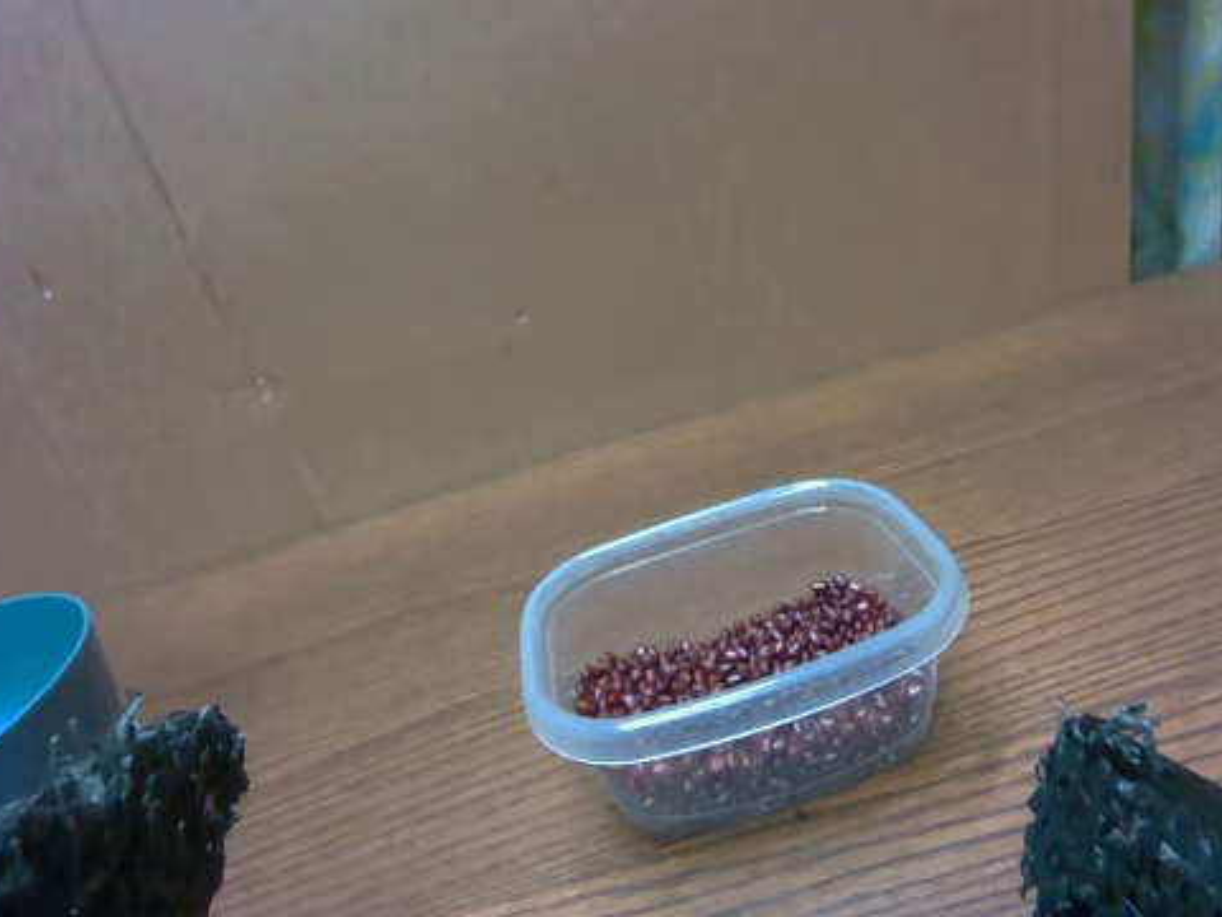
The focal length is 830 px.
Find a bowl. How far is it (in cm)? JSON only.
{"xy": [724, 755], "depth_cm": 27.9}
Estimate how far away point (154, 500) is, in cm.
60.7
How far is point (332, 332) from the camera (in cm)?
58.1
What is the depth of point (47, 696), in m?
0.306
